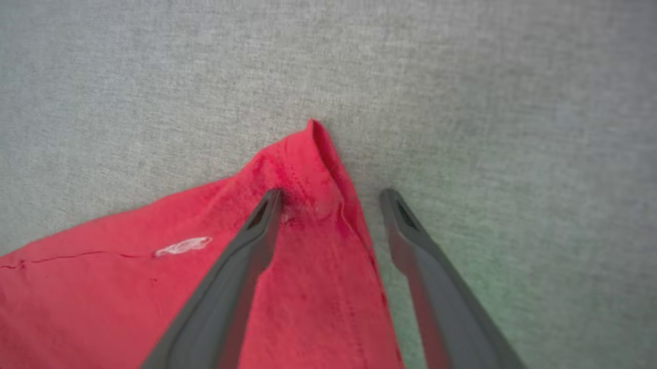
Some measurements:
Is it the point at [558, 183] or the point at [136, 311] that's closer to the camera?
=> That's the point at [558, 183].
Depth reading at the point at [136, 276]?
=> Approximately 12.3 centimeters.
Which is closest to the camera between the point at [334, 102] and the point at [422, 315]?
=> It's the point at [422, 315].
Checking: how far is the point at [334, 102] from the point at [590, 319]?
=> Looks like 12.1 centimeters.
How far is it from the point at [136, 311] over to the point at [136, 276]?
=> About 1.9 centimeters apart.
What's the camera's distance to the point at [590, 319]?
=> The point at [590, 319] sits about 8.2 centimeters away.
